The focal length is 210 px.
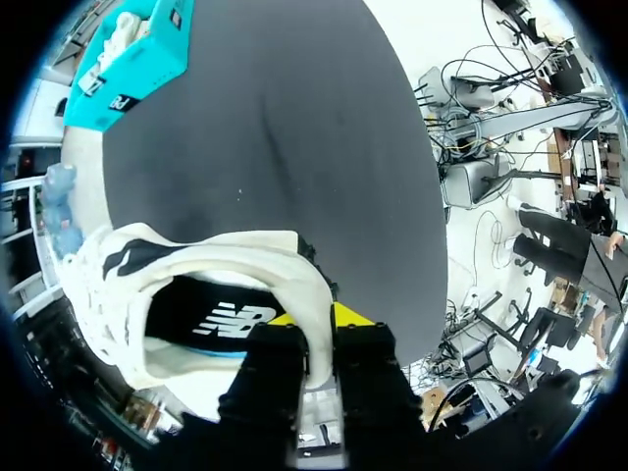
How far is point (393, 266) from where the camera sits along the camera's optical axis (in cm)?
36.3

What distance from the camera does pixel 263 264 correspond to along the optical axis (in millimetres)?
102

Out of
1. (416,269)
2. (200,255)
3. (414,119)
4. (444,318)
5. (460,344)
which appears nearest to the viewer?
(200,255)

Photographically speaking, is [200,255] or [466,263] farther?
[466,263]

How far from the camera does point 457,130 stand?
872 mm

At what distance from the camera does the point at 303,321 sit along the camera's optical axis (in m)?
0.089

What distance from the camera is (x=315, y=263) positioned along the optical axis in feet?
1.143

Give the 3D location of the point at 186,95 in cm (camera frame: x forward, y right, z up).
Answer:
(26.8, -24.9, 25.6)

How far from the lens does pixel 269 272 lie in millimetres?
101

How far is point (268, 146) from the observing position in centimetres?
30.5

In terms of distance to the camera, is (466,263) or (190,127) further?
(466,263)

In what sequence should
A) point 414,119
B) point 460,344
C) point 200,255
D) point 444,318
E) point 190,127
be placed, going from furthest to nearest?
1. point 460,344
2. point 444,318
3. point 414,119
4. point 190,127
5. point 200,255

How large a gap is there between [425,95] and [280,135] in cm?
102.4

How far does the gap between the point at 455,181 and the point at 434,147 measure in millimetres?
217

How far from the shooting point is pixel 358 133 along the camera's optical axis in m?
0.312

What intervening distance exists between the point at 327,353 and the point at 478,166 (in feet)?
3.695

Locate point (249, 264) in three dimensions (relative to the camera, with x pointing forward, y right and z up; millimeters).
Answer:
(101, -35, -17)

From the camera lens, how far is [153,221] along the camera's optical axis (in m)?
0.310

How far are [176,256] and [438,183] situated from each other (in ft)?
1.332

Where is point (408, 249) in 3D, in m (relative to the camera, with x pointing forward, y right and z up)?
(0.359, 0.168, -0.035)

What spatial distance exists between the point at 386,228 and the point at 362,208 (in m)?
0.056

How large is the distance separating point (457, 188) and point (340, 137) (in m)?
0.894

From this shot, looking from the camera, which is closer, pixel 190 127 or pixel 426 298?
pixel 190 127
